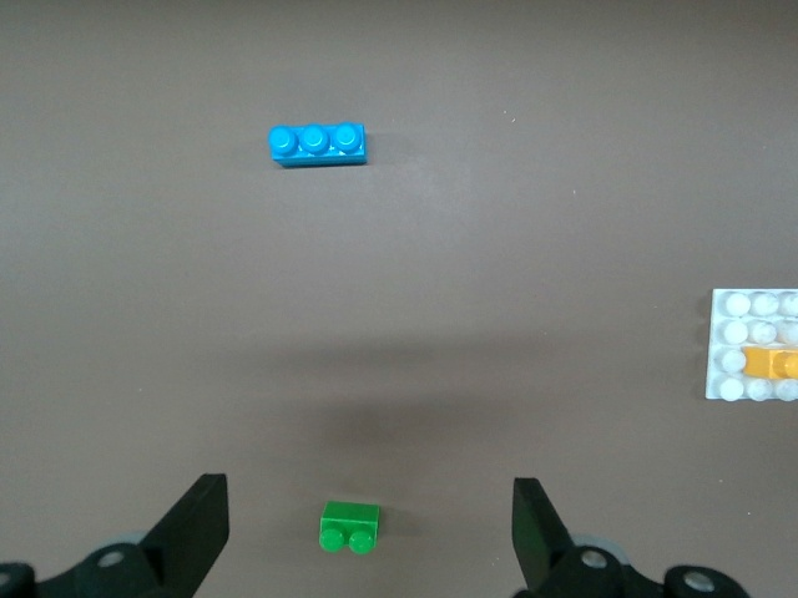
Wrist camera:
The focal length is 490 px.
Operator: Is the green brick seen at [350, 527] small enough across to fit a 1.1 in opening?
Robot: no
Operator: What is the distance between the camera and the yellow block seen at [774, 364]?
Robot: The camera is 52.2 cm from the yellow block seen at [774, 364].
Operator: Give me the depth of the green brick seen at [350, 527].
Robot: Around 53.4 cm.
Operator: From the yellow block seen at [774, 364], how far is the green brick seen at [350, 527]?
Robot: 49.8 cm or so.
